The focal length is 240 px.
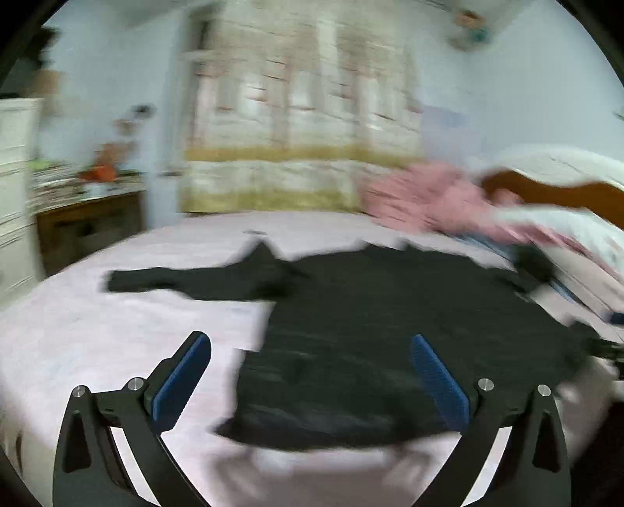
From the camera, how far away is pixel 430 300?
381 millimetres

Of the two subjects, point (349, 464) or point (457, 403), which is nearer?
point (457, 403)

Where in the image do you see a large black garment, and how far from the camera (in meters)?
(382, 331), 0.302 meters

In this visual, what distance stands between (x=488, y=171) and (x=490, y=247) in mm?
806

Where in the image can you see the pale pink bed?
(97,335)

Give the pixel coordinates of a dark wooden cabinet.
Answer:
(86,230)

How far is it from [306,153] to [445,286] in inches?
46.43

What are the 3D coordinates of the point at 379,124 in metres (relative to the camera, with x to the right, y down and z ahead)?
(0.426, -0.871, 1.284)

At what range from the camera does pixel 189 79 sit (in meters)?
1.299

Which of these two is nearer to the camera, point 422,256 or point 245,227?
point 422,256

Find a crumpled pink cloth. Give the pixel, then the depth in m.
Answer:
(429, 195), 1.076 m

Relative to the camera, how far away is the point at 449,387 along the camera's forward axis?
2.72 inches

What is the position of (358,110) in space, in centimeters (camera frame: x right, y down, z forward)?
(29.0, -94.0, 124.2)

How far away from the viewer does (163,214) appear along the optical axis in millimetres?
1504

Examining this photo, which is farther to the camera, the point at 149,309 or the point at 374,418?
the point at 149,309

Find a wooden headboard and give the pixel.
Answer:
[561, 195]

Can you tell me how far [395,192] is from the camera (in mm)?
1212

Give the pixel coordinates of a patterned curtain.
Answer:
(296,117)

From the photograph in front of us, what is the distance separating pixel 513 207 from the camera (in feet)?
2.798

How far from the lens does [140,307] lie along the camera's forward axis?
1.197 feet

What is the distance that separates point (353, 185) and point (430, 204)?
1.654 ft

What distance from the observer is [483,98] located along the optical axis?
1.090m

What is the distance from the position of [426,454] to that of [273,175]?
58.11 inches
